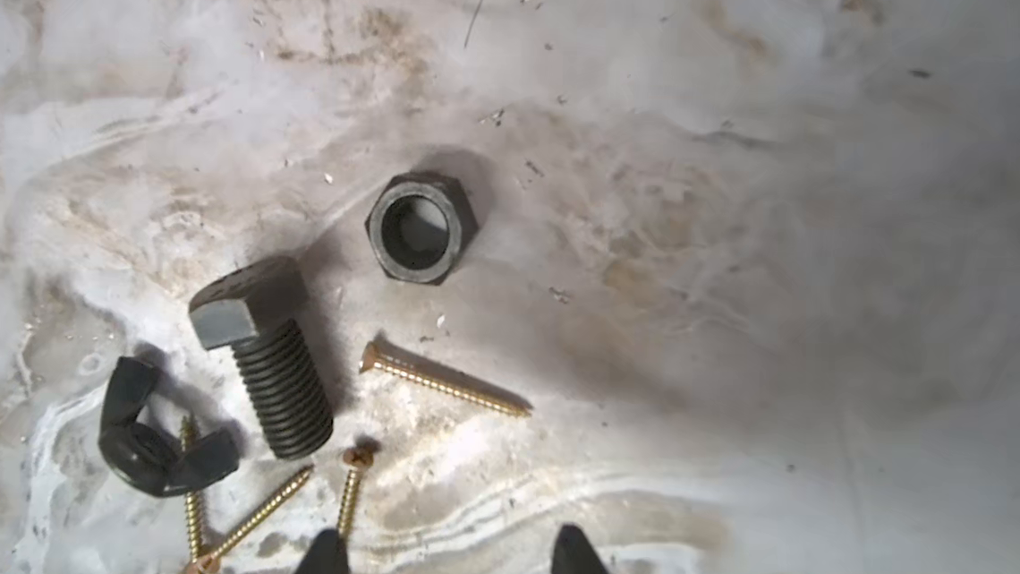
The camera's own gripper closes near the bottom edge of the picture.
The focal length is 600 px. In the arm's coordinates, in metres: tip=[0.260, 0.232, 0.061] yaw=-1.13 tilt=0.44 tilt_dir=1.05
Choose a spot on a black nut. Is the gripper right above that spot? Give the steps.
Black nut: at (423, 227)
Where the gripper would land: (497, 428)
Offset right in the image ≈ -0.016 m
Offset up in the image ≈ 0.043 m
Image right, in the arm's axes = (cos(yaw), sin(yaw)) = (cos(-1.13), sin(-1.13)) = (0.427, -0.904)
Image up, in the arm's axes = (-sin(yaw), cos(yaw)) = (0.904, 0.427)
Move = offset right · image right + offset up · image up = -0.016 · (0.427, -0.904) + 0.043 · (0.904, 0.427) = (0.032, 0.033) m
Target = tip + move = (0.260, 0.232) + (0.032, 0.033) = (0.292, 0.265) m
Distance to move = √(0.032² + 0.033²) = 0.046 m
Lined up (within 0.02 m)? 0.046 ≥ 0.02, so no
